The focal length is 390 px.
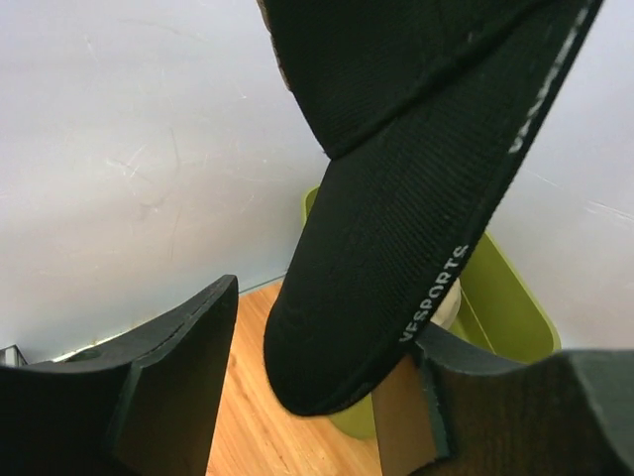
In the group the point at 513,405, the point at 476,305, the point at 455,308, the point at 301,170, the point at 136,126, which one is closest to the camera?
the point at 513,405

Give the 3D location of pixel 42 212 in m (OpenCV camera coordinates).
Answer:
(-0.333, -0.028, 0.467)

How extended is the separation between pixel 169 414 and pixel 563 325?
2.326 ft

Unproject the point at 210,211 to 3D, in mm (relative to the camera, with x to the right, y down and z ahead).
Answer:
(-163, -38, 606)

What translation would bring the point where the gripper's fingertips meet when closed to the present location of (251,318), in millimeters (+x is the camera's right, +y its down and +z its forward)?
(-96, 115, 476)

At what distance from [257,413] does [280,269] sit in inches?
12.63

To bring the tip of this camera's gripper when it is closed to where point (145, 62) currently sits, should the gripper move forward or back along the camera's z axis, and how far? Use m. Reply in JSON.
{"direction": "forward", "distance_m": 0.289}

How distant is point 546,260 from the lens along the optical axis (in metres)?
0.62

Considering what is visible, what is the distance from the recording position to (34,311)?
53.5 centimetres

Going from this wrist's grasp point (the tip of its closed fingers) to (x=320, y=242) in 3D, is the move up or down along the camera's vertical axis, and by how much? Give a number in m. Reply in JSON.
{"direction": "up", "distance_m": 0.018}

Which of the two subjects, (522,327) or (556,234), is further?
(556,234)

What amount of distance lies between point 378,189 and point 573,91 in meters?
0.59

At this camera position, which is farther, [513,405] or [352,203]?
[352,203]

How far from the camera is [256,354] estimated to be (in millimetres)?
572

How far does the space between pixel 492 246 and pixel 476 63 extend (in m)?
0.54

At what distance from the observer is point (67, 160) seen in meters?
0.45

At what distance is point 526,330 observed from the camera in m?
0.47

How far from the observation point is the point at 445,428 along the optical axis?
61 mm

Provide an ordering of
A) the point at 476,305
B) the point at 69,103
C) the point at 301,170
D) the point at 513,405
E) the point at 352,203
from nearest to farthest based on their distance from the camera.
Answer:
1. the point at 513,405
2. the point at 352,203
3. the point at 69,103
4. the point at 476,305
5. the point at 301,170

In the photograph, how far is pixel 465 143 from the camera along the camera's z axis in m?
0.07

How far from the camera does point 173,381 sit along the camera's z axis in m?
0.08

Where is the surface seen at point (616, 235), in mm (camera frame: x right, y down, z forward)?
(418, 0, 526)

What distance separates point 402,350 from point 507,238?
2.195 feet

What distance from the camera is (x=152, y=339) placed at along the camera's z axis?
86 millimetres

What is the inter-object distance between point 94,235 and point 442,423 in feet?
1.84

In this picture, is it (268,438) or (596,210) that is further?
(596,210)

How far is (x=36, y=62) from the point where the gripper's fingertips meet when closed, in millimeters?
406
